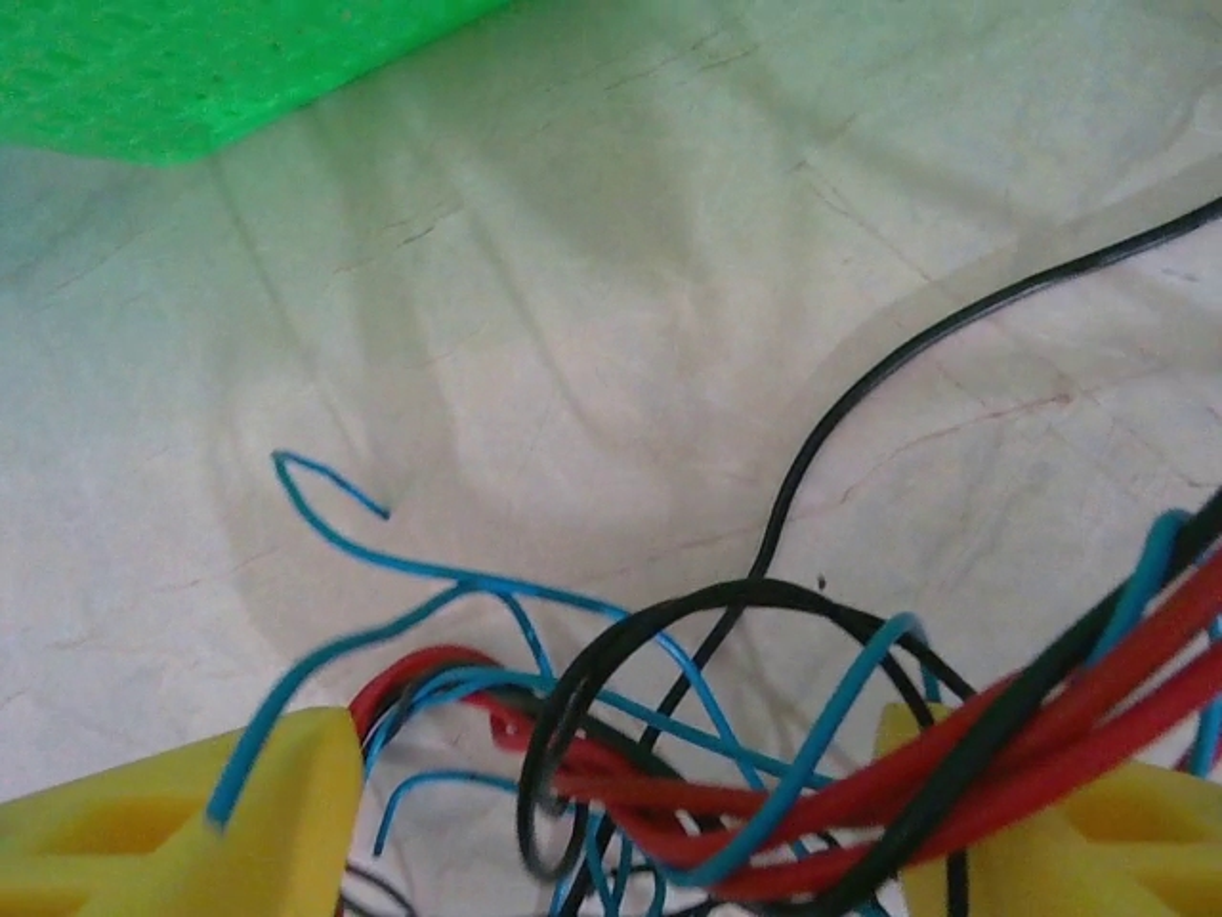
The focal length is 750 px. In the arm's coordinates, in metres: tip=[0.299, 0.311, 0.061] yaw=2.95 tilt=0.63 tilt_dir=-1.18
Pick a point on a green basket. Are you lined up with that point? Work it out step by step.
Green basket: at (191, 77)
Spot straight below the gripper: (704, 670)
Gap right in the image ≈ -0.081 m
Gap up in the image ≈ 0.108 m
Image right, in the arm's axes = (cos(yaw), sin(yaw)) = (cos(2.95), sin(2.95)) = (-0.982, 0.190)
Image up, in the arm's axes = (-sin(yaw), cos(yaw)) = (-0.190, -0.982)
Move = gap right × image right + gap up × image up = -0.081 × (-0.982, 0.190) + 0.108 × (-0.190, -0.982) = (0.059, -0.121) m
New position = tip + move = (0.299, 0.311) + (0.059, -0.121) = (0.358, 0.190) m
Distance to move = √(0.059² + (-0.121)²) = 0.135 m
Lined up (within 0.02 m)? 0.135 ≥ 0.02, so no
